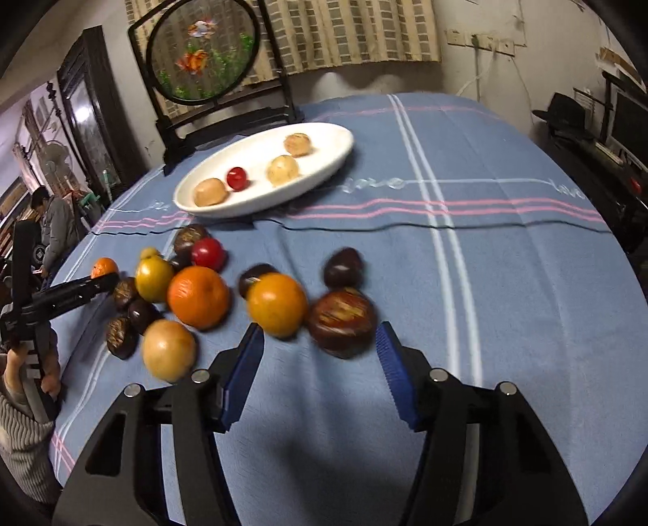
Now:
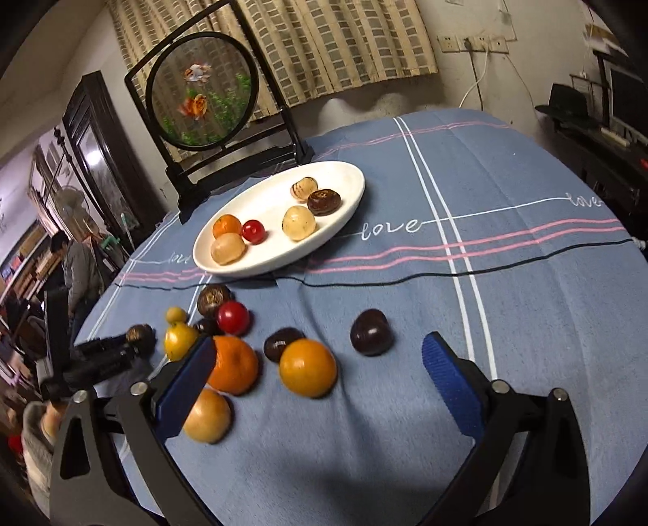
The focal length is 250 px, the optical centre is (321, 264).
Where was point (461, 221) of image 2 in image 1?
[445, 185]
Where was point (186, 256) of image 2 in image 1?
[166, 204]
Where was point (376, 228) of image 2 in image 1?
[359, 182]
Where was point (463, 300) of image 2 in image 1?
[442, 250]
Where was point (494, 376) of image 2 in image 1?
[473, 324]
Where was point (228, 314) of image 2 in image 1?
[203, 251]
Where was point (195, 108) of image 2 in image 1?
[193, 63]
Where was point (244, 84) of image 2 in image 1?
[246, 44]
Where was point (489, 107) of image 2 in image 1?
[485, 102]
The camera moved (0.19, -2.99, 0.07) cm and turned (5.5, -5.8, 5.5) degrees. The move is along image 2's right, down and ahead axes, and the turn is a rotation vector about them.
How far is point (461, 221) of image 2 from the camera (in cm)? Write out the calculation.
Match in image 1: (445, 185)
Lens distortion: too large to triangulate
Depth ≈ 21.0 cm
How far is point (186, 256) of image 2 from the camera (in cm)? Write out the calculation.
Match in image 1: (166, 204)
Lens distortion: too large to triangulate
Depth ≈ 39.1 cm
